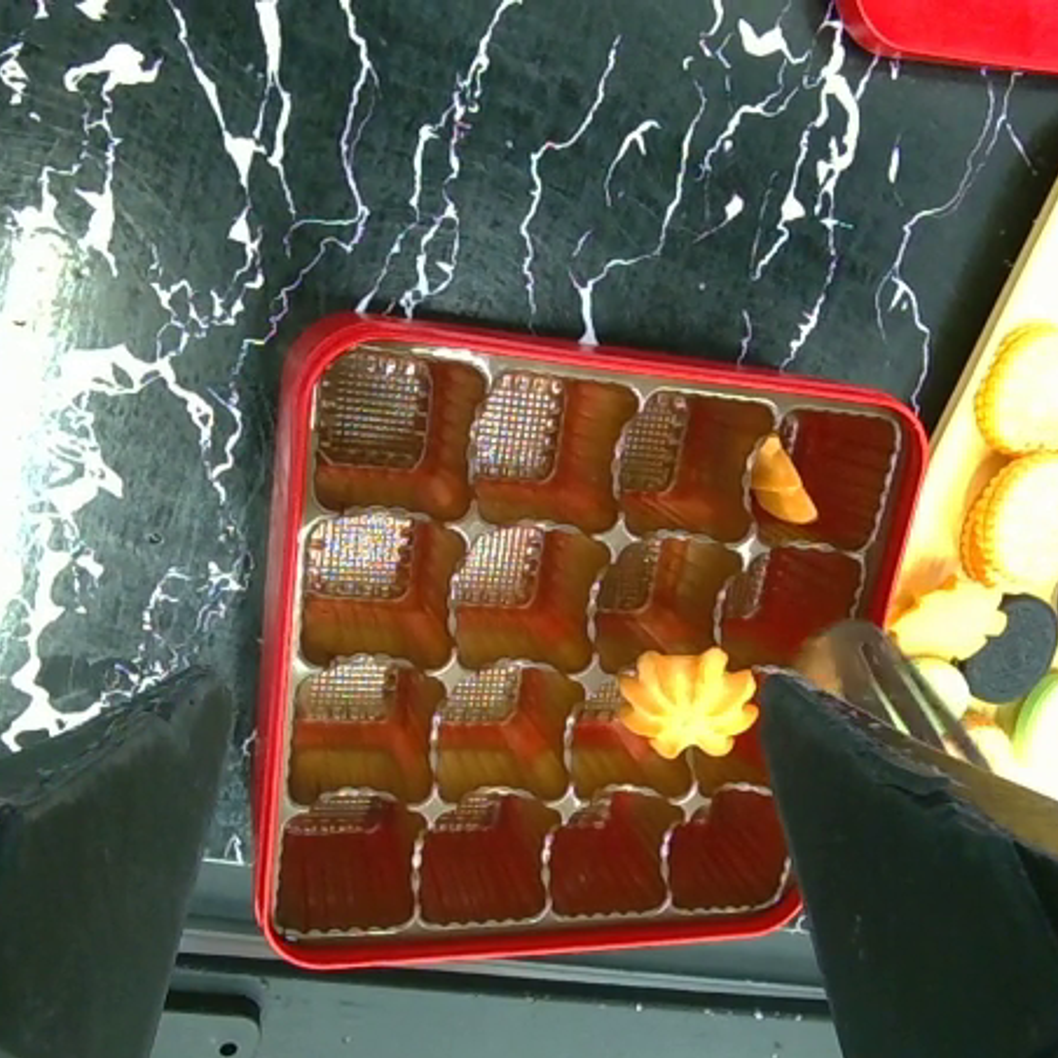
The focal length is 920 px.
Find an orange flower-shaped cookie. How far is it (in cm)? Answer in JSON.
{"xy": [682, 701], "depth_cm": 27.3}
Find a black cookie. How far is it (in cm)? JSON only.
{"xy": [1014, 656], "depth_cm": 35.8}
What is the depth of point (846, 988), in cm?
11.4
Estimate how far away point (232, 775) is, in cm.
30.0
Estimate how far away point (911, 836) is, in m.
0.097
